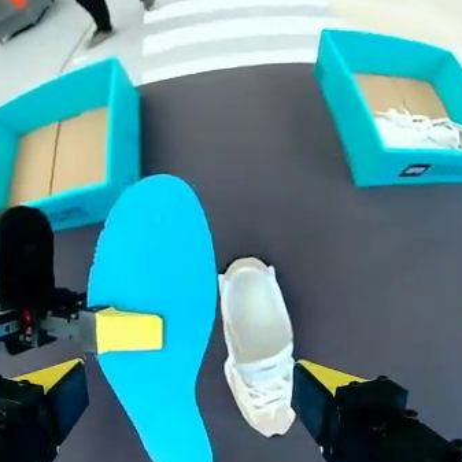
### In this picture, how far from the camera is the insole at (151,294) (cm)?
17.8 cm from the camera.

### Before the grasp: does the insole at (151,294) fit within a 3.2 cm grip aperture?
No.

